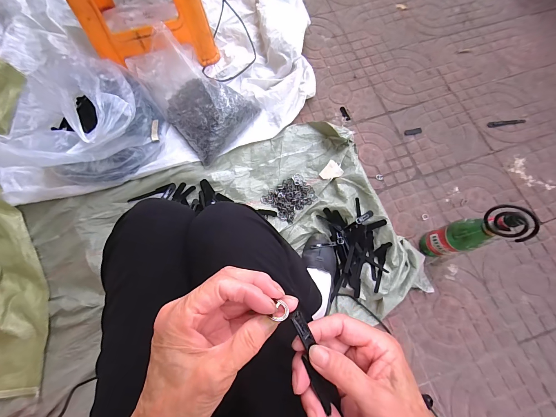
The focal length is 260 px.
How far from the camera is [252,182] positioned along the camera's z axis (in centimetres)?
77.9

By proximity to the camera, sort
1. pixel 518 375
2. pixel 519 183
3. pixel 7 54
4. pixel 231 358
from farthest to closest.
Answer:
pixel 7 54, pixel 519 183, pixel 518 375, pixel 231 358

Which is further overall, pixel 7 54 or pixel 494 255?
pixel 7 54

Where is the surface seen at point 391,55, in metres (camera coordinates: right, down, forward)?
(0.399, -0.538, 0.910)

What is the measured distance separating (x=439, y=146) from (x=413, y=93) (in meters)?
0.206

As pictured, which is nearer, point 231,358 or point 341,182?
point 231,358

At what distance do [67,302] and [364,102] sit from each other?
1046 mm

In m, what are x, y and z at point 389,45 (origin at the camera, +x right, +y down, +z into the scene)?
(0.397, -0.578, 0.921)

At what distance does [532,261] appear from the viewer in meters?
0.696

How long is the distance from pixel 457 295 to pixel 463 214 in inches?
9.17

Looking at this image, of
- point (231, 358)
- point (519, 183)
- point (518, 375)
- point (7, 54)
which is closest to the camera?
point (231, 358)

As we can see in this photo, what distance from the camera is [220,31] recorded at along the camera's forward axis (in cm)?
90.6

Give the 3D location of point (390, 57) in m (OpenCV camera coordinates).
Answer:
(0.396, -0.529, 0.908)

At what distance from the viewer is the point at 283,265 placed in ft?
1.073

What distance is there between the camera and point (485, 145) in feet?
2.589

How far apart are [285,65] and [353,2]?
44.9 cm

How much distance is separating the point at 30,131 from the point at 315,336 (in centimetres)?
74.1

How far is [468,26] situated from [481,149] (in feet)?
1.700

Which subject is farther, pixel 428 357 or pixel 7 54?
pixel 7 54

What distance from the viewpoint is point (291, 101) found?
824 mm

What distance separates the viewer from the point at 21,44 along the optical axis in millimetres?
874

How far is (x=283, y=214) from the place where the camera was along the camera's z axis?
761 mm

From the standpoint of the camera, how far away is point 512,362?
639 mm
